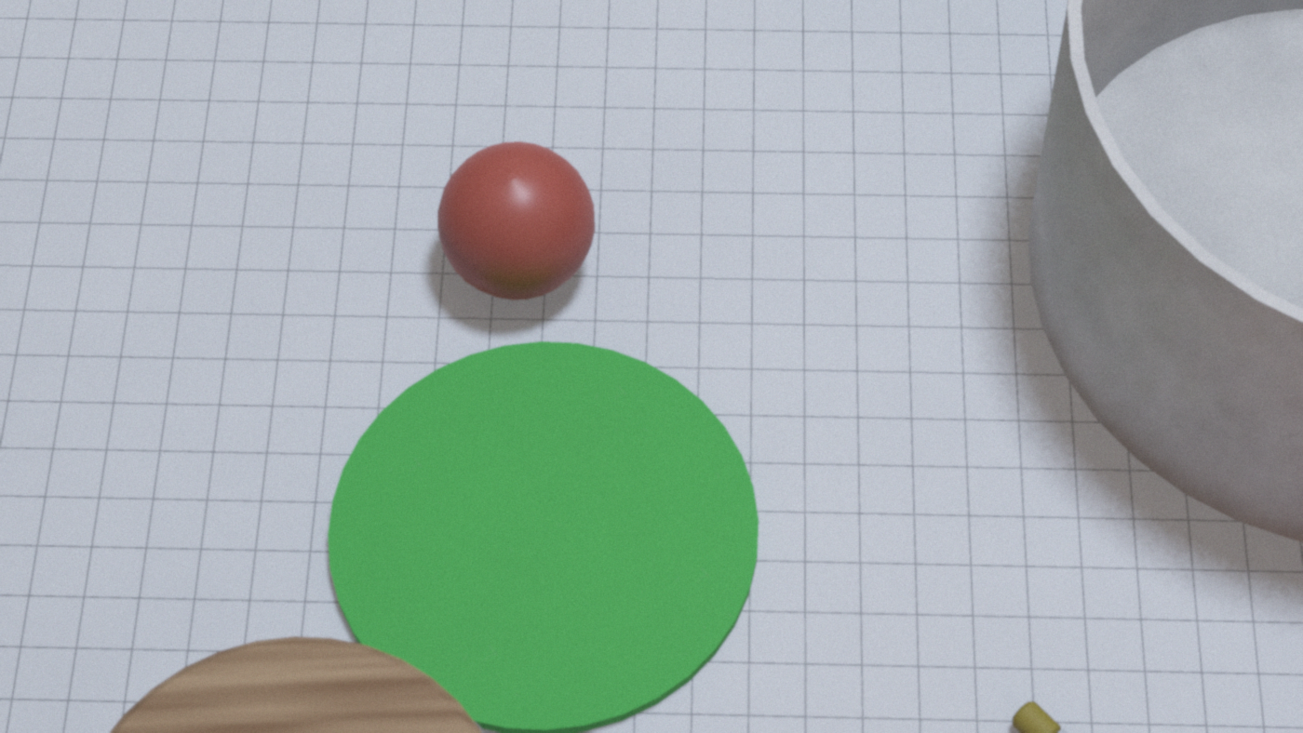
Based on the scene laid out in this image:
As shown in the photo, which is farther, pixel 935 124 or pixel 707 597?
pixel 935 124

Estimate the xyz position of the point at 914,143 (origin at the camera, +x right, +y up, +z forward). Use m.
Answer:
(0.070, 0.059, 0.666)

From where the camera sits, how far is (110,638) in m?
0.60

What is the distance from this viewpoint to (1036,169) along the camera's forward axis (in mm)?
662

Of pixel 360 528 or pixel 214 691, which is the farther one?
pixel 360 528

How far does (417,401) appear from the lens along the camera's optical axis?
62.4cm

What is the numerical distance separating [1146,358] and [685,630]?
0.12 metres

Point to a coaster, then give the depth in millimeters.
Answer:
(545, 535), 605 millimeters

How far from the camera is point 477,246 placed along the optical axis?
2.018 feet

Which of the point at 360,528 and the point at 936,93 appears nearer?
the point at 360,528

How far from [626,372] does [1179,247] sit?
0.497 feet

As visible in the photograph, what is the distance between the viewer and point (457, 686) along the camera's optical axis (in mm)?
586

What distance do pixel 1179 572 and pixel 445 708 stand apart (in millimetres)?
221

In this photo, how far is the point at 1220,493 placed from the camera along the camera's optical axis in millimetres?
604

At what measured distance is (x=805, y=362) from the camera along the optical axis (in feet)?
2.08

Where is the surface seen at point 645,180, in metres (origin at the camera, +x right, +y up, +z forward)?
(-0.002, 0.049, 0.661)

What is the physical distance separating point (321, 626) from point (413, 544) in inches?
1.16

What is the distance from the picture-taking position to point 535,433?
2.032ft
